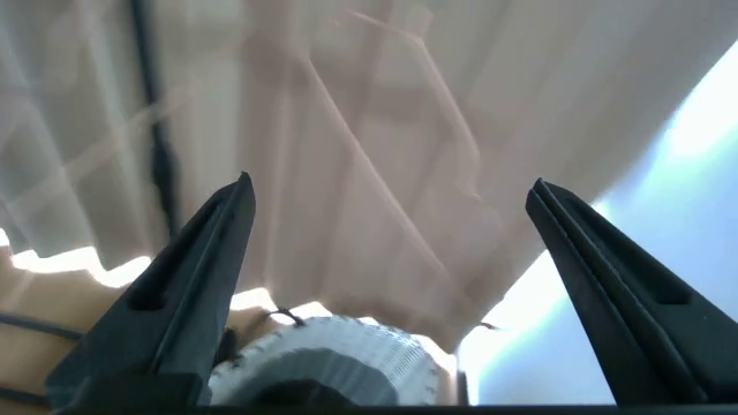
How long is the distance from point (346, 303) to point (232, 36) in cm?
80.8

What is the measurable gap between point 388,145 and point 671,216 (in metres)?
0.523

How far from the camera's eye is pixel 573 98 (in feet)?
2.099

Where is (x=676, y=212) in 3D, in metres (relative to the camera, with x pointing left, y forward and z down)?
(-0.538, 0.644, 0.005)

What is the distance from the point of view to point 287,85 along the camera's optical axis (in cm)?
67.0

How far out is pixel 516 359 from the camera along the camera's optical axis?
943mm

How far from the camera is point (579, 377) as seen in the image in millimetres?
762

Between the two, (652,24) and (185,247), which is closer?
(185,247)

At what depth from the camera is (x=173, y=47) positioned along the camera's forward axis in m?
0.640

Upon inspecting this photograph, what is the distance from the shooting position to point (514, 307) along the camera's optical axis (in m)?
1.006

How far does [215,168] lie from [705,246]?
2.994 feet

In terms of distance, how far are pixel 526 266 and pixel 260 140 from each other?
0.717 meters

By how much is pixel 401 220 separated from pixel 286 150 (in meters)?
0.311

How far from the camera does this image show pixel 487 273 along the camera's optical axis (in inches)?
39.16

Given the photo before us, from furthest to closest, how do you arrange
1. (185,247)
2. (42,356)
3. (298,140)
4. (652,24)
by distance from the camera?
(42,356) > (298,140) > (652,24) > (185,247)

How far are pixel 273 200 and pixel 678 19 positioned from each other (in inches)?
31.54

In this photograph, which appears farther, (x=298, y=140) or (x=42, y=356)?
(x=42, y=356)

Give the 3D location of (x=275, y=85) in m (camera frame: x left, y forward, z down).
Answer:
(0.168, 0.671, -0.223)

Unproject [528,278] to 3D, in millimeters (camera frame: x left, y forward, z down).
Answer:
(-420, 972, 180)

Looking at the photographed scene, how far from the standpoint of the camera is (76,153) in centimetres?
82.5

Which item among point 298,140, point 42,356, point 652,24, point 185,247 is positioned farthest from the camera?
point 42,356

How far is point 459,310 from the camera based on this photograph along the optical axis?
1.115 meters
